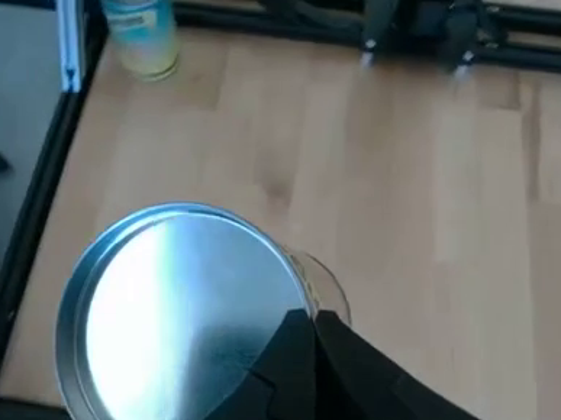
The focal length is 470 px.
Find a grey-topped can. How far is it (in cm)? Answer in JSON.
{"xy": [186, 287], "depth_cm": 12.3}
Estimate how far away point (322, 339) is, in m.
0.09
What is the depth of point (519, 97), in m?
0.52
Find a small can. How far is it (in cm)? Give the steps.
Position in the image: (152, 23)
Endpoints: (115, 42), (175, 33)
Apparent size = sqrt((175 - 115)^2 + (42 - 33)^2) = 61 px
Physical size: about 6.2 cm
Depth = focal length * physical size / apparent size = 470 * 6.2 / 61 = 47.8 cm
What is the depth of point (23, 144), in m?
1.42
